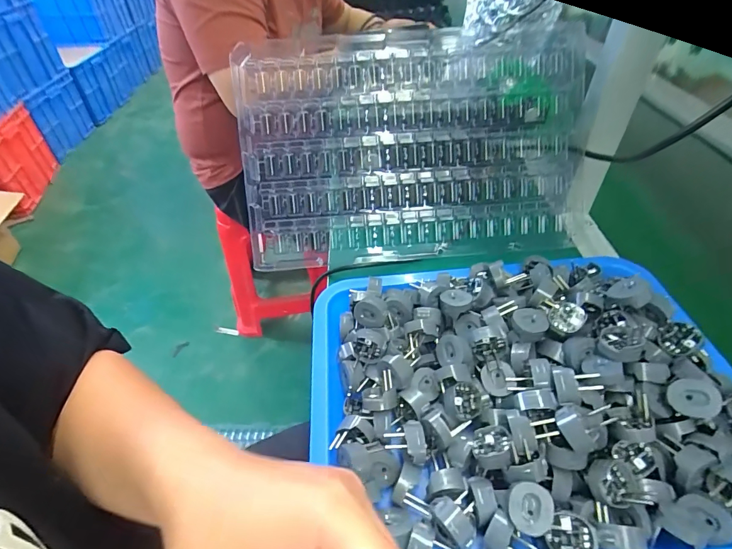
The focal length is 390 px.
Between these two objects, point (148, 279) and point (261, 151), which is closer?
point (261, 151)

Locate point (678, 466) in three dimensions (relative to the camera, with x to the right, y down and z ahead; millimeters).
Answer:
(201, 124, 254)

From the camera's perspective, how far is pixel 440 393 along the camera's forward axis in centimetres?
31.1

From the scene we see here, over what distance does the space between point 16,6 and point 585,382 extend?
294.9cm

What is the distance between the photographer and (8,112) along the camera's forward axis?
1.827m

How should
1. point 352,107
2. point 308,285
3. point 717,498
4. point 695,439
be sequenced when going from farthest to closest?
1. point 308,285
2. point 352,107
3. point 695,439
4. point 717,498

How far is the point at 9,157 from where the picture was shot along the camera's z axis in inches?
75.98

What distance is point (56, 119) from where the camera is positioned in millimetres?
2244

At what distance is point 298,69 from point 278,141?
7.8 cm

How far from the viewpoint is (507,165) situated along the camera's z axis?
44.6 cm

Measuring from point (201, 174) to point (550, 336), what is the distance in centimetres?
89.0

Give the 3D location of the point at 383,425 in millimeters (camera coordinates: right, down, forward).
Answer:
(13, 115, 300)

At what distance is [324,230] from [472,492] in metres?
0.292

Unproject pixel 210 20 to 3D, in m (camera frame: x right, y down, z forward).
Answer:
(-0.250, -0.408, 0.634)

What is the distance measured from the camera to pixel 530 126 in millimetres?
439

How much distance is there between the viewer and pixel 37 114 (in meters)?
2.142

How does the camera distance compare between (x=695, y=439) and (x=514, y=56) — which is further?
(x=514, y=56)

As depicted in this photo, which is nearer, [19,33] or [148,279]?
[148,279]

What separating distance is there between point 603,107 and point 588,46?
65mm

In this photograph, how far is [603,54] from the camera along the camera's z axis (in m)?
0.424

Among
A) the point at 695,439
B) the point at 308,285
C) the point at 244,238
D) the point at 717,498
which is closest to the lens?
the point at 717,498

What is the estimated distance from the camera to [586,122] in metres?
0.445

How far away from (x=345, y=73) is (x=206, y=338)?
3.707ft
